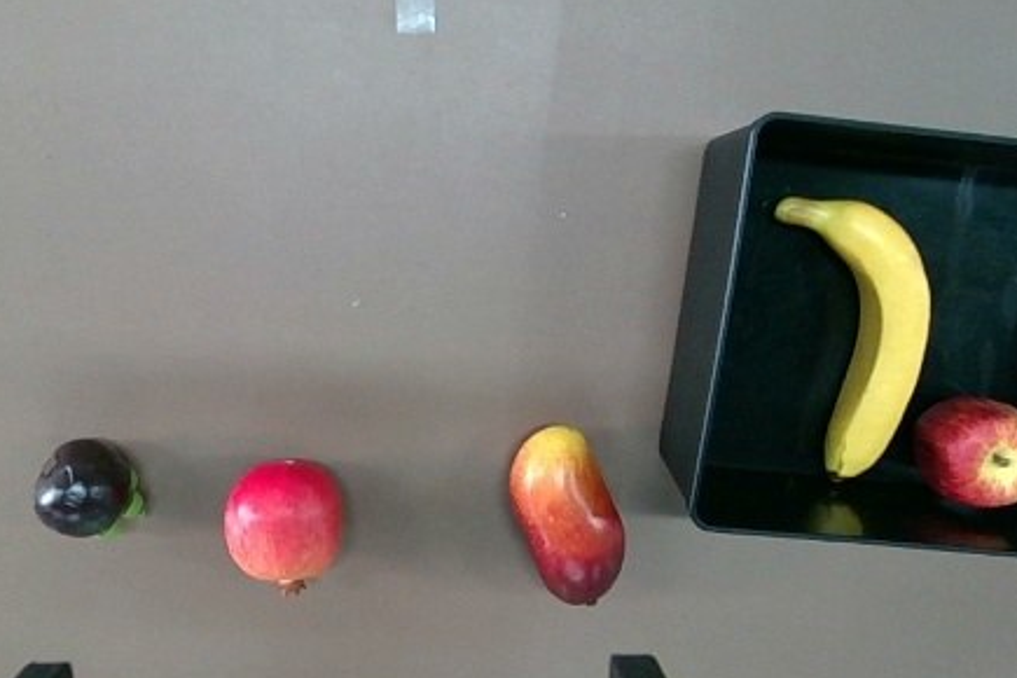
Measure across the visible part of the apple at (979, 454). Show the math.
Real span ≈ 6.8 cm
Edges: (979, 398), (979, 506)
Span in pixels = 506 − 398 = 108 px
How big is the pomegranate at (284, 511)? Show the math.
Real span ≈ 8.4 cm
Edges: (284, 461), (284, 592)
Span in pixels = 592 − 461 = 131 px
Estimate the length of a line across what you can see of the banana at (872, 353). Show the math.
Real span ≈ 15.9 cm
Edges: (841, 201), (890, 441)
Span in pixels = √((890 − 841)² + (441 − 201)²) = 245 px
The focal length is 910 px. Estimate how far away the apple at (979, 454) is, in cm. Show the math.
Distance from the camera = focal length × real span ÷ span in pixels = 910 × 6.8 ÷ 108 = 57.3 cm
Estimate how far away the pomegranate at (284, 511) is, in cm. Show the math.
Distance from the camera = focal length × real span ÷ span in pixels = 910 × 8.4 ÷ 131 = 58.4 cm
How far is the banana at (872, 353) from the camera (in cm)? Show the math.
Distance from the camera = focal length × real span ÷ span in pixels = 910 × 15.9 ÷ 245 = 59.1 cm
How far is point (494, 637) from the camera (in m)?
0.64
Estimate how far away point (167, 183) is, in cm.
58.0
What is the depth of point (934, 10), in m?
0.57
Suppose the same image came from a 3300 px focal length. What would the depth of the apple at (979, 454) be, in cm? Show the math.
Distance from the camera = focal length × real span ÷ span in pixels = 3300 × 6.8 ÷ 108 = 207.8 cm
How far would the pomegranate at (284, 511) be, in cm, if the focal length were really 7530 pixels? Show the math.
Distance from the camera = focal length × real span ÷ span in pixels = 7530 × 8.4 ÷ 131 = 482.8 cm
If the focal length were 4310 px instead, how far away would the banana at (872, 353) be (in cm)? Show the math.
Distance from the camera = focal length × real span ÷ span in pixels = 4310 × 15.9 ÷ 245 = 279.7 cm
